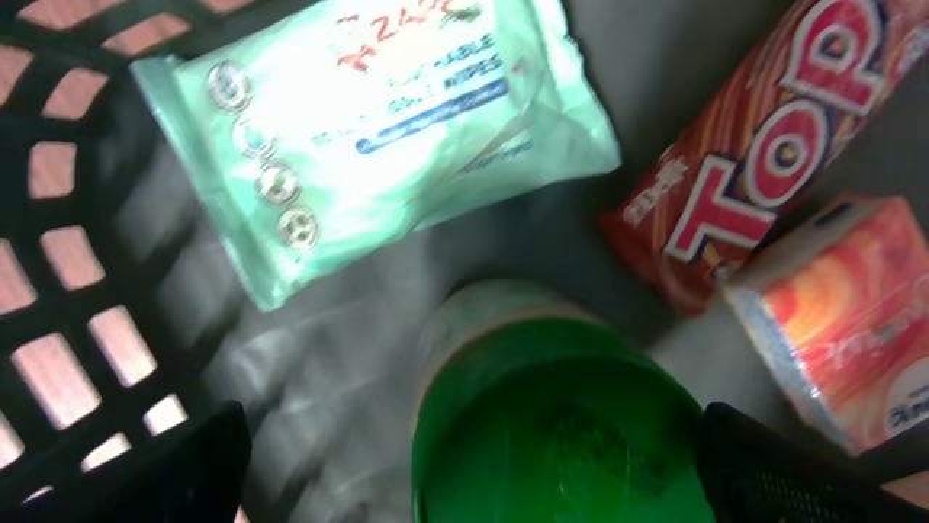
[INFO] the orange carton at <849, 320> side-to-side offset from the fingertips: Right 4.7 inches.
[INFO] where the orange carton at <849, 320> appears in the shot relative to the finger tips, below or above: Above.
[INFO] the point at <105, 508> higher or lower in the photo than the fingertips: Lower.
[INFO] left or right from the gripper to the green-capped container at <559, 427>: Right.
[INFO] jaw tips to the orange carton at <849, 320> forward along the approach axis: 2.1 inches.
